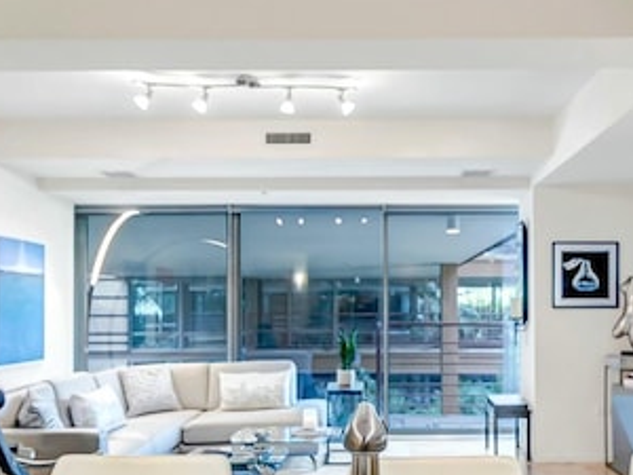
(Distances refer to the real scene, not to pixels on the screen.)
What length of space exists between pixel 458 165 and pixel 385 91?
1085 millimetres

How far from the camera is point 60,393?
196 inches

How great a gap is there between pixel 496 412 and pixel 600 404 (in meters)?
0.84

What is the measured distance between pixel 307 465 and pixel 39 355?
2.75 m

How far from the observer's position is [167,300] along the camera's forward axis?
675 centimetres

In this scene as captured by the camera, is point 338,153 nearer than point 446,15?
No

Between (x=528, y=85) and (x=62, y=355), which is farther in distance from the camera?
(x=62, y=355)

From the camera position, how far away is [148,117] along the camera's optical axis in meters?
5.07

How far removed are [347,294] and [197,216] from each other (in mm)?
1696

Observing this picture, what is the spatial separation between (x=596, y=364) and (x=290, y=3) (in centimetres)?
387

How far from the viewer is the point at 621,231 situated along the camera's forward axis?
525 cm

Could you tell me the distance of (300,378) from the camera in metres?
6.52

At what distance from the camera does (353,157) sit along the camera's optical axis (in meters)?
4.94

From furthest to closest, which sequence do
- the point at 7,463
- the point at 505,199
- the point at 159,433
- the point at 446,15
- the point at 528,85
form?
the point at 505,199 → the point at 159,433 → the point at 528,85 → the point at 7,463 → the point at 446,15

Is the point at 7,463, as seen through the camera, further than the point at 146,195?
No

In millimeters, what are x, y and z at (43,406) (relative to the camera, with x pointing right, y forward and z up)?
(-1785, 4434, -1126)

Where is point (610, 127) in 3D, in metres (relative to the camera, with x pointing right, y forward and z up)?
(1.62, 3.58, 0.60)

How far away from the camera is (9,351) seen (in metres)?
5.24

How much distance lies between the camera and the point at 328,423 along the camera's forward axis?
615 centimetres

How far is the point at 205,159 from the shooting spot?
5.04 meters

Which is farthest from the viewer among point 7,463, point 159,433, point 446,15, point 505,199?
point 505,199

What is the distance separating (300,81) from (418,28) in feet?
4.92

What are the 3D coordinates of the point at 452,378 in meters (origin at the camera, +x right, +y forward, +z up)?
(1.37, 6.40, -1.42)
